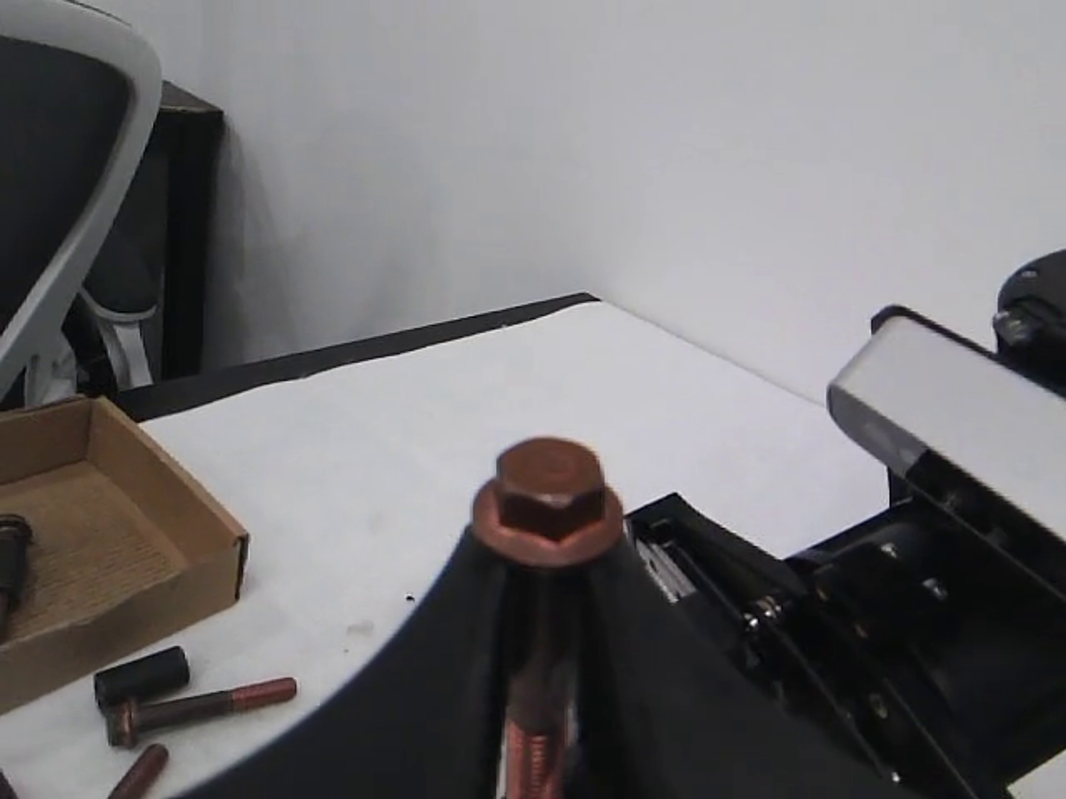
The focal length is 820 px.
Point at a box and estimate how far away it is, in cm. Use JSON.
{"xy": [139, 556], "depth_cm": 42.2}
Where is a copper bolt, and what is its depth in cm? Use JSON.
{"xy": [142, 774], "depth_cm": 31.4}
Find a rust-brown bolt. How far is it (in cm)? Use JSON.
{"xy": [130, 719], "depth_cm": 32.6}
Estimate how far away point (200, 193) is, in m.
1.402
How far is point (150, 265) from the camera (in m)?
1.426
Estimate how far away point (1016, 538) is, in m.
0.148
